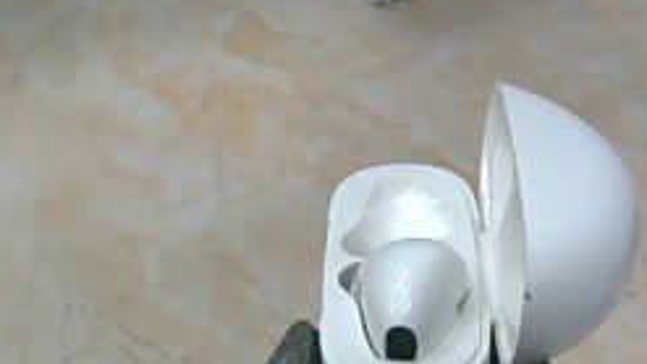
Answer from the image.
Looking at the picture, what's the actual width of the white earbud at (x=409, y=289)? -> 1.3 cm.
What's the range from the camera to the white earbud at (x=409, y=289)? -> 11.9 cm.
What's the distance to the white charging case at (x=543, y=236) from the camera position? -> 11.5 cm.
